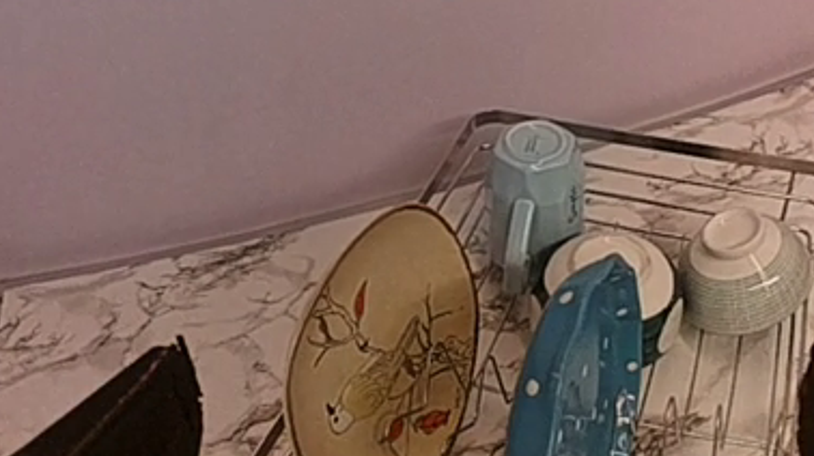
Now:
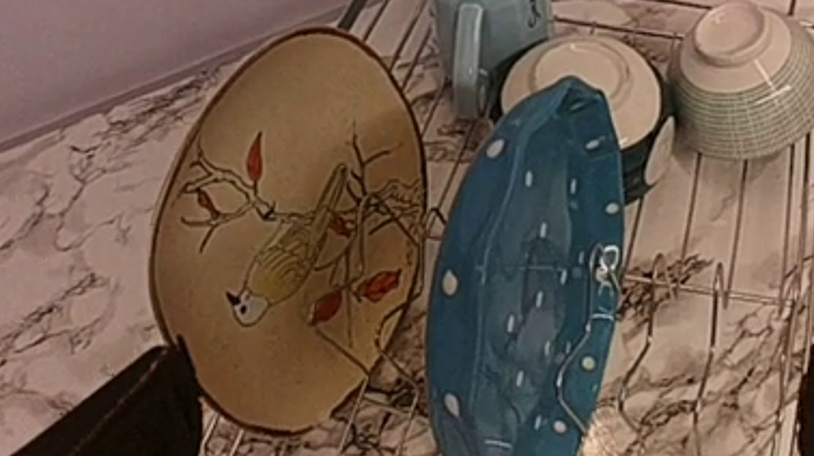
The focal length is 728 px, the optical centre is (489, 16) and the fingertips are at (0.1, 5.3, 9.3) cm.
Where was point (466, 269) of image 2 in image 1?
[546, 378]
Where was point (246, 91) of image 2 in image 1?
[364, 246]
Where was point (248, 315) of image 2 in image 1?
[339, 425]
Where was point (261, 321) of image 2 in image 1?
[347, 432]
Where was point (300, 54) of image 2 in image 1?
[401, 224]
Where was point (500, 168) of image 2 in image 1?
[568, 313]
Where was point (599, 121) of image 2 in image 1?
[630, 293]
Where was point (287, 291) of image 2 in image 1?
[367, 411]
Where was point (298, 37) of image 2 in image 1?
[403, 210]
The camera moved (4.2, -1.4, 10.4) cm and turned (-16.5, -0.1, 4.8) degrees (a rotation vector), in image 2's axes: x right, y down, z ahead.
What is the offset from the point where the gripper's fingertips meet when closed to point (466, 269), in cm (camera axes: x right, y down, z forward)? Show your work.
In image 1: (546, 378)
Lens distortion: too large to triangulate
Estimated depth ≈ 23.4 cm
Right of the camera ≈ -0.8 cm
Down from the camera ≈ 8.5 cm
Offset = (right, down, depth) − fingertips = (-0.8, 8.5, 23.4) − (0.1, 5.3, 9.3) = (-0.9, 3.2, 14.1) cm
Would closing now pinch that exact spot? no
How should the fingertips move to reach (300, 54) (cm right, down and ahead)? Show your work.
In image 1: (401, 224)
Lens distortion: small
Corrected for the turn = (401, 224) rotated by (16.5, 0.1, -4.8) degrees = (414, 15)
Disparity in x = 414 − 300 = 114 px
Pixels from centre = 414 − 489 = -75 px
Depth = (focal length × move right − pixels from centre × move ahead) ÷ disparity = (728 × 4.2 − (-75) × 10.4) ÷ 114 = (3057.6 − (-780)) ÷ 114 = 3837.6 ÷ 114 = 33.7 cm
Right of the camera ≈ -9.0 cm
Down from the camera ≈ 1.8 cm
Offset = (right, down, depth) − fingertips = (-9.0, 1.8, 33.7) − (0.1, 5.3, 9.3) = (-9.1, -3.5, 24.4) cm
Would closing now pinch that exact spot? no
